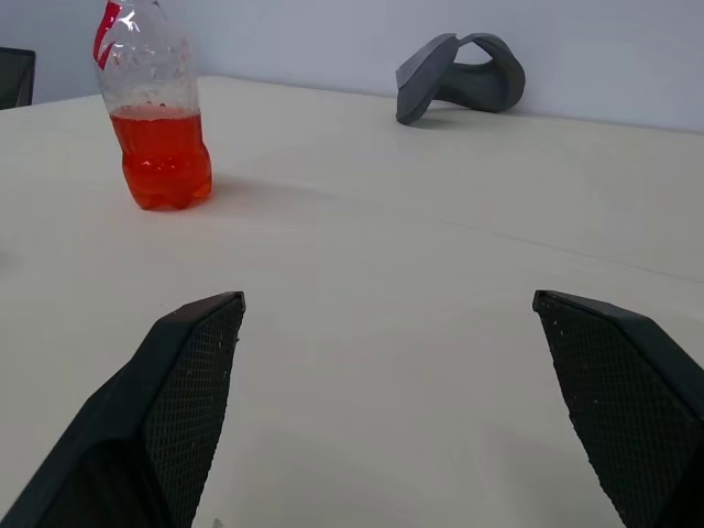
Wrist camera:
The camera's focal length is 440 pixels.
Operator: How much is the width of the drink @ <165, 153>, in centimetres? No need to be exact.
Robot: 6 cm
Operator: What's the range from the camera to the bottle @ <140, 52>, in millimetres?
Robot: 260 mm
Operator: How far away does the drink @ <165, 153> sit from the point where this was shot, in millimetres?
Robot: 291 mm
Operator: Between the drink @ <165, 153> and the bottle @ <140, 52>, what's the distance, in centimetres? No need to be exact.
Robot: 6 cm
